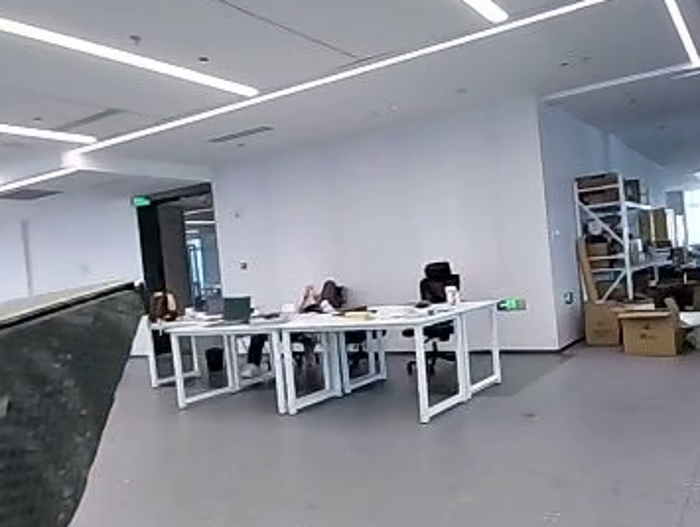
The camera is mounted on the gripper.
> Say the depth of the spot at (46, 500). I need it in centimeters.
8.6 cm
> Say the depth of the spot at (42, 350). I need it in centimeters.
8.2 cm
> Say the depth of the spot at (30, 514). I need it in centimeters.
8.3 cm
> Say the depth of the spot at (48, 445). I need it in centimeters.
8.4 cm
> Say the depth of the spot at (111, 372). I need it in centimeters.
10.0 cm
